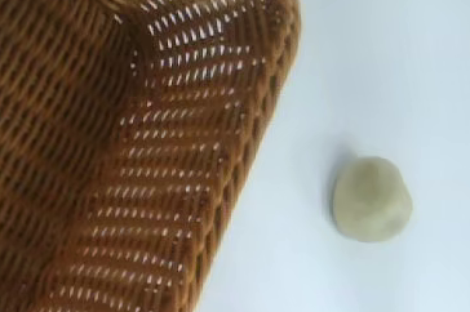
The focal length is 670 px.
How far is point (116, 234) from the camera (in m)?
0.305
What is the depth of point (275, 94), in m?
0.301
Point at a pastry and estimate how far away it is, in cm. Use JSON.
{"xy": [371, 199], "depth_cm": 45.8}
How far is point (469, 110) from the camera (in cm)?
59.5
